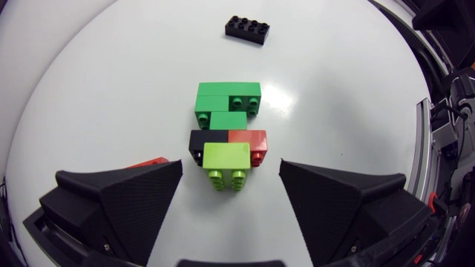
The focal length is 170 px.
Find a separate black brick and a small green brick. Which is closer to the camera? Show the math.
Separate black brick: pixel (245, 29), depth: about 22.2 cm
Small green brick: pixel (226, 121), depth: about 14.6 cm
Comparison: 14.6 < 22.2
Closer to the camera: small green brick
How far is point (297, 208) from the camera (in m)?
0.08
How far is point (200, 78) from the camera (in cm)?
21.2
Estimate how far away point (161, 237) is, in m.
0.14
